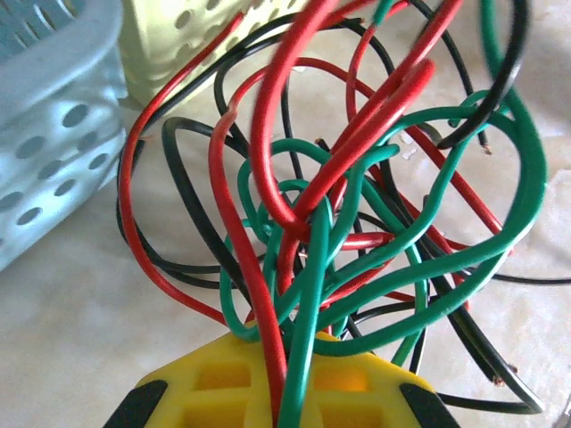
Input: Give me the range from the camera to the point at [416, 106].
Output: I'd estimate 205mm.
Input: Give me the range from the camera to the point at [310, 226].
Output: I'd estimate 68mm.
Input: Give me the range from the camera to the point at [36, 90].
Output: I'd estimate 69mm.
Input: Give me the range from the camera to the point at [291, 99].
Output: I'd estimate 187mm.
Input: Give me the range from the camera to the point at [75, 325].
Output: I'd estimate 131mm.
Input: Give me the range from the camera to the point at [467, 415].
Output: I'd estimate 153mm.
